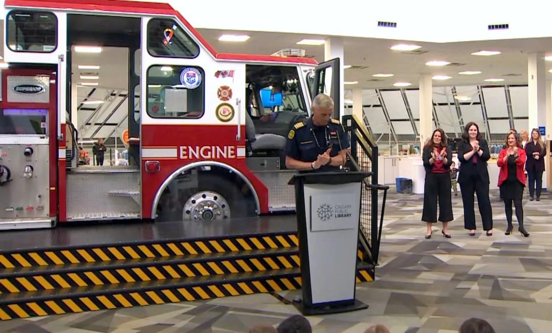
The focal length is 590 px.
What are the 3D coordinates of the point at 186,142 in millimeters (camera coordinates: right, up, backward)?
(-1001, 266, -6547)

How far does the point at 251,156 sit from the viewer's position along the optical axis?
7250mm

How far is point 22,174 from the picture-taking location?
6039 millimetres

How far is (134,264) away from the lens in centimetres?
523

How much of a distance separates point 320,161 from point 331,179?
9.9 inches

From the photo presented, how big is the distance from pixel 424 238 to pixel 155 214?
14.0 ft

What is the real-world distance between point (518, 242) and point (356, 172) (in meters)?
4.48

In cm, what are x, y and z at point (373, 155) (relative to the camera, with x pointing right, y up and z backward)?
(99, 12, -595)

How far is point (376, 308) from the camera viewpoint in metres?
5.14

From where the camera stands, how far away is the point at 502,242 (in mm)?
8297

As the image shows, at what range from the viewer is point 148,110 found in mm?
6434

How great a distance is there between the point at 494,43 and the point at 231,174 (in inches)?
412

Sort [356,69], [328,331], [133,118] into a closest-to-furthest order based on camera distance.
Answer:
[328,331] → [133,118] → [356,69]

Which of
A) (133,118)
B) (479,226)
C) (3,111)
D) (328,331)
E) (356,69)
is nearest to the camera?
(328,331)

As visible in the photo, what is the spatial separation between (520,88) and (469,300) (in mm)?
23959

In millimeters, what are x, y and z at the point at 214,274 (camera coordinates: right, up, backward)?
(-580, -1020, -5523)

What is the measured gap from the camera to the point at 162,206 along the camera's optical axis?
6.57 metres

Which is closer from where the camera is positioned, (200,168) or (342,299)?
(342,299)

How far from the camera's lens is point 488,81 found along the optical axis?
950 inches

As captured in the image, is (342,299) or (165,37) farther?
(165,37)

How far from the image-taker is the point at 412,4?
44.4 ft

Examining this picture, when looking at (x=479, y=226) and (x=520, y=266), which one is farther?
(x=479, y=226)

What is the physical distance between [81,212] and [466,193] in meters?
5.53
